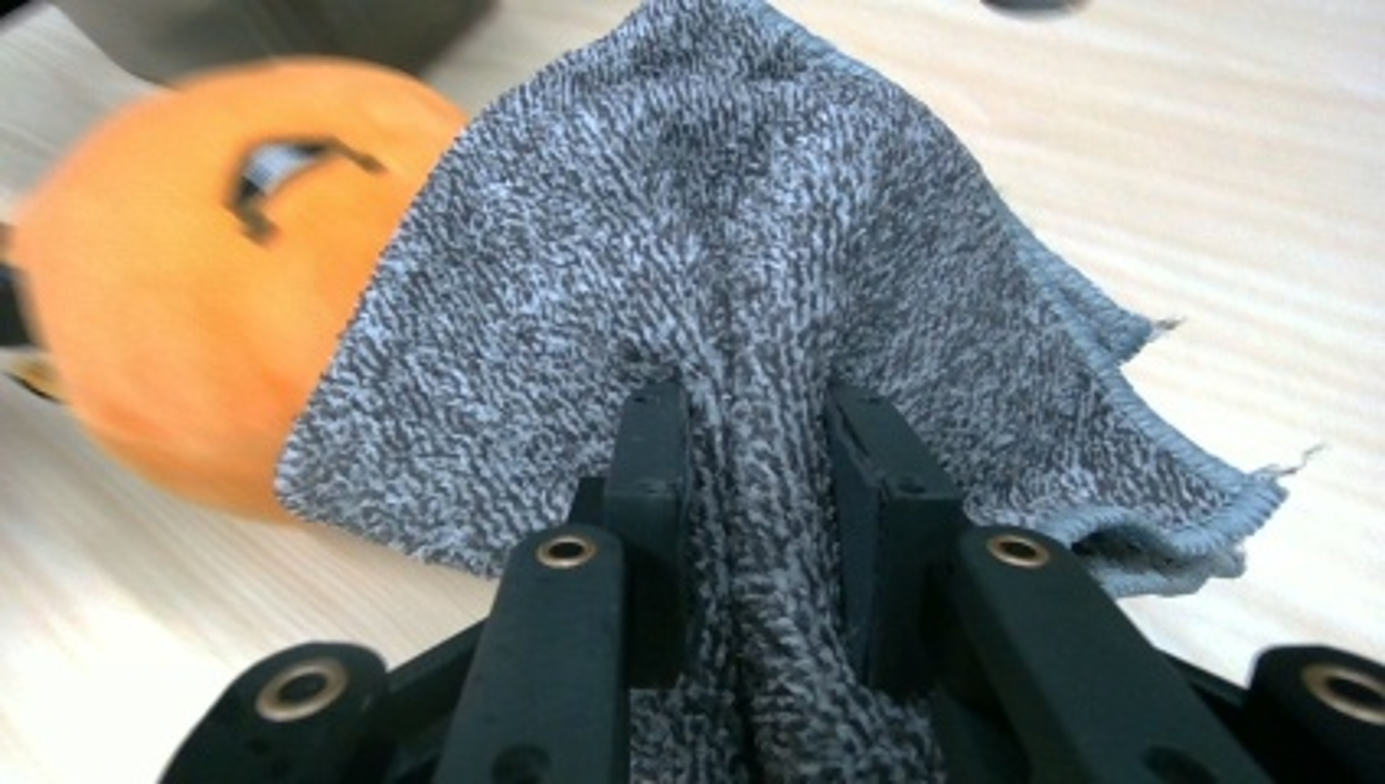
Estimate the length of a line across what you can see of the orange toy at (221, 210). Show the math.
Actual size ≈ 11.1 cm
Opposite edges: (112, 452), (290, 59)
Apparent size = sqrt((290 - 112)^2 + (452 - 59)^2) = 431 px
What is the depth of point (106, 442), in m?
0.160
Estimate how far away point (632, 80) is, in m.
0.134
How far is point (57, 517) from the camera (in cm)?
22.9
